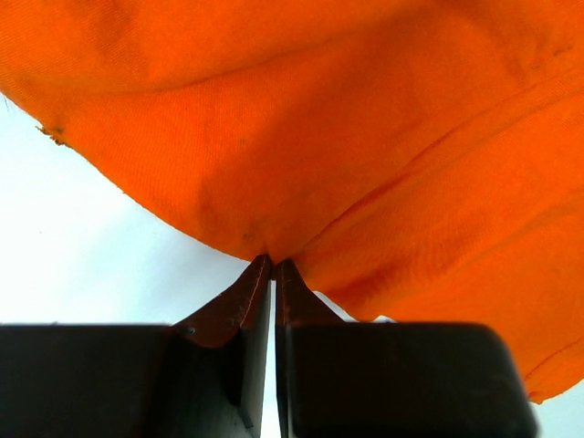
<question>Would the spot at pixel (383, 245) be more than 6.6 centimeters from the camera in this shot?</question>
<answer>yep</answer>
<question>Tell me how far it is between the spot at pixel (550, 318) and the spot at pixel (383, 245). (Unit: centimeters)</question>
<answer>It's about 8.9 centimeters.</answer>
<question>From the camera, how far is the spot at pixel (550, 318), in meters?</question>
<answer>It's roughly 0.163 meters from the lens.</answer>
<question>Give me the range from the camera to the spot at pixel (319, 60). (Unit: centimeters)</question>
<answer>Depth: 12.1 centimeters.</answer>
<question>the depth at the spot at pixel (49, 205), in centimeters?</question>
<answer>15.7 centimeters from the camera.</answer>
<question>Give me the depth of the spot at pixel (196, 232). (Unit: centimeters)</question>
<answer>Close to 15.1 centimeters.</answer>
